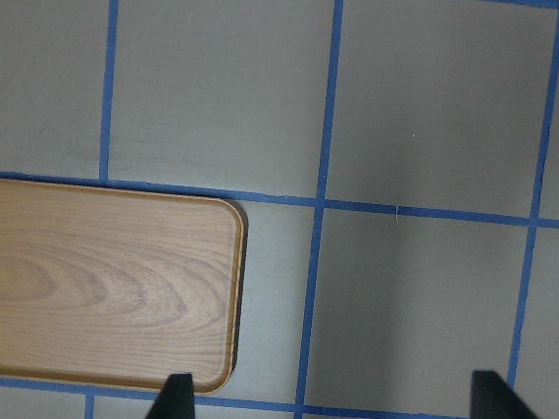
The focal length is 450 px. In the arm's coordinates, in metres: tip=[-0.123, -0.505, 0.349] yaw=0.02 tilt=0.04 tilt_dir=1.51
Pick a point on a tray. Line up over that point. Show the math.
Tray: at (109, 287)
Spot straight below the gripper: (304, 248)
Gap right in the image ≈ -0.221 m
Gap up in the image ≈ -0.041 m
Image right, in the arm's axes = (cos(yaw), sin(yaw)) = (cos(0.02), sin(0.02)) = (1.000, 0.020)
Image up, in the arm's axes = (-sin(yaw), cos(yaw)) = (-0.020, 1.000)
Move = gap right · image right + gap up · image up = -0.221 · (1.000, 0.020) + (-0.041) · (-0.020, 1.000) = (-0.220, -0.045) m
Target = tip + move = (-0.123, -0.505) + (-0.220, -0.045) = (-0.343, -0.550) m
Distance to move = √((-0.220)² + (-0.045)²) = 0.225 m
Lined up before the move (within 0.02 m)? 0.225 ≥ 0.02, so no
